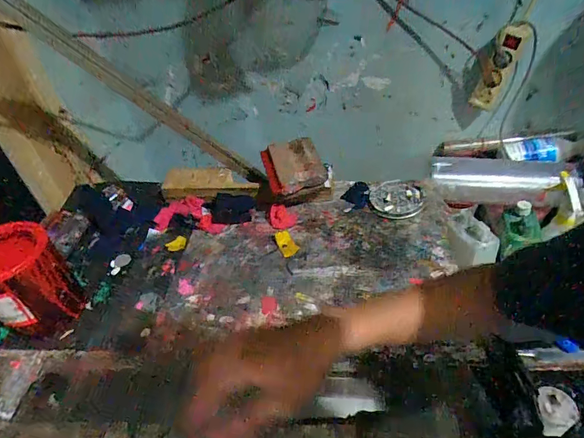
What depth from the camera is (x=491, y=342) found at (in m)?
0.366

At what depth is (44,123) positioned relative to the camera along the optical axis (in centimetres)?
75.8

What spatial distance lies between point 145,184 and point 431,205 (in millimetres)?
557

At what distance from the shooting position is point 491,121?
3.152 feet

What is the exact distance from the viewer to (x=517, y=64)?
0.854m

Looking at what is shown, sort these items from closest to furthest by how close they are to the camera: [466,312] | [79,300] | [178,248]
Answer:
1. [466,312]
2. [79,300]
3. [178,248]

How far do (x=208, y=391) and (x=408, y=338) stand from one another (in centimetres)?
23.0

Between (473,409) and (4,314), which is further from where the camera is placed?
(4,314)

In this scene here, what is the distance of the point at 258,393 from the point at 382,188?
453 mm

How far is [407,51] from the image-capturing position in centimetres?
80.4

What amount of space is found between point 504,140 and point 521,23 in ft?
0.937

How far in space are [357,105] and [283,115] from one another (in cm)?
20.1

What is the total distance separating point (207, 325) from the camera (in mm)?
550

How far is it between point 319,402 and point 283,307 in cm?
18.0

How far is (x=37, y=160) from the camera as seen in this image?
78.0 centimetres

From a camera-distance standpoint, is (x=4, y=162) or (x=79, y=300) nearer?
(x=79, y=300)

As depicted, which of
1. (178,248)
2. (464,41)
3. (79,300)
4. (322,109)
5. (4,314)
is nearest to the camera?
(4,314)

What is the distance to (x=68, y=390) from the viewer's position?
50.0cm

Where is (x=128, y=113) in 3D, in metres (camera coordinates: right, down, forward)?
(-0.400, -0.258, 0.938)

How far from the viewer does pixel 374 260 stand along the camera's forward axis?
61.2 centimetres

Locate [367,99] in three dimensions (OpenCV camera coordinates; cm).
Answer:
(19.9, -31.4, 100.8)

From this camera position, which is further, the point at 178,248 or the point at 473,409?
the point at 178,248

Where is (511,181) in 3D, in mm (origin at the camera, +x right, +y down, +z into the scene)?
(471, -81, 824)
